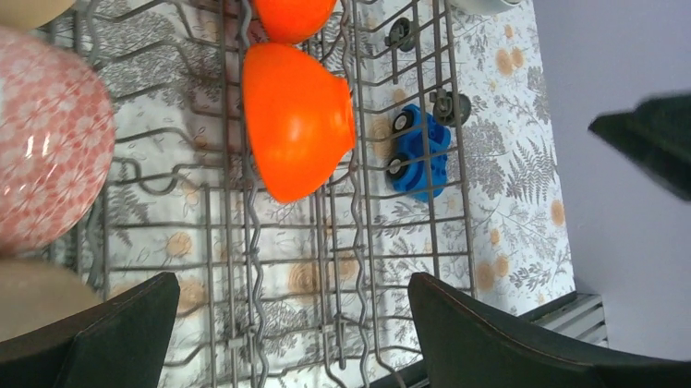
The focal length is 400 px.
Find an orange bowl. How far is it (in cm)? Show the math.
Position in the image: (297, 97)
Edge pixels: (286, 45), (313, 191)
Size in the image = √((313 − 286)² + (191 − 45)²) = 148 px
True size ≈ 9.7 cm
Distance from the camera = focal length × true size ÷ size in the image = 400 × 9.7 ÷ 148 = 26.2 cm
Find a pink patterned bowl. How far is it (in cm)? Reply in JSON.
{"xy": [12, 120], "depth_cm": 16.1}
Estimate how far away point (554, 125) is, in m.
0.651
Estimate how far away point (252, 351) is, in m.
0.298
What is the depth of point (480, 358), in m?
0.092
